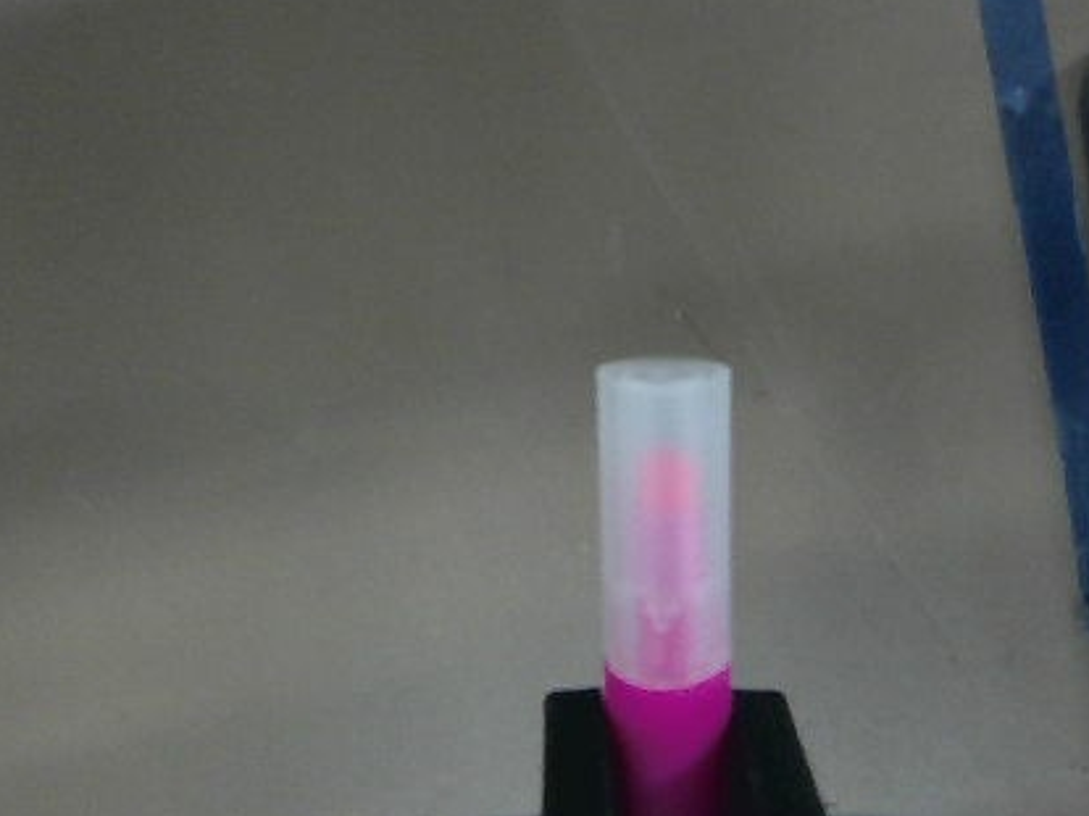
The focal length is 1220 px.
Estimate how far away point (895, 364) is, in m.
0.216
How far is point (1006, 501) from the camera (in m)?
0.223
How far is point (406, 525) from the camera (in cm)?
22.7
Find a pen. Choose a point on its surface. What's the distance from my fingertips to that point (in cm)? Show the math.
Where the fingertips would meet: at (664, 766), depth ≈ 16.0 cm
Pen: at (664, 409), depth ≈ 13.8 cm
Forward = object depth − fingertip depth = 13.8 − 16.0 = -2.2 cm
Right of the fingertips ≈ -0.2 cm
Down from the fingertips ≈ -4.8 cm
Total distance = √(forward² + right² + down²) = √((-2.2)² + (-0.2)² + (-4.8)²) = 5.3 cm
